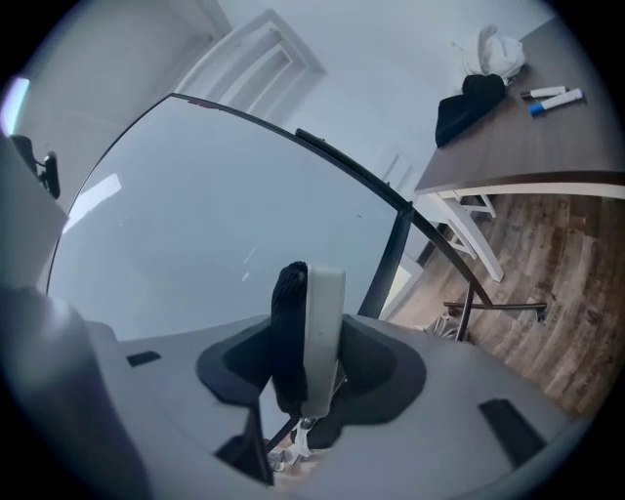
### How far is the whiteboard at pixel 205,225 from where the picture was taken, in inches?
The camera is 9.1 in from the whiteboard at pixel 205,225.

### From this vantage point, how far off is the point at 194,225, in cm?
Roughly 22.6 cm from the viewpoint.

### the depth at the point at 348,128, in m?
That's 0.955 m.

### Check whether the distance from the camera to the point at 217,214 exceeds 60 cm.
no

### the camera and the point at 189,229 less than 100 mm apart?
no

